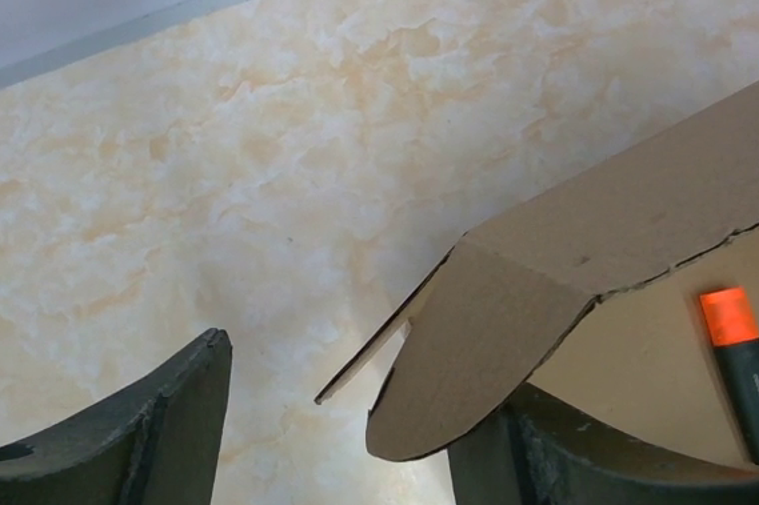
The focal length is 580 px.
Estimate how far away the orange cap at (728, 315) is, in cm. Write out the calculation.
True size ≈ 3.2 cm
Edge pixels: (721, 290), (737, 342)
Size in pixels = √((737 − 721)² + (342 − 290)²) = 54 px
Depth = focal length × true size ÷ size in pixels = 580 × 3.2 ÷ 54 = 34.4 cm
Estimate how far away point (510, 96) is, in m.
0.40
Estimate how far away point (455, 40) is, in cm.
41.3
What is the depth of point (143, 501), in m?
0.08
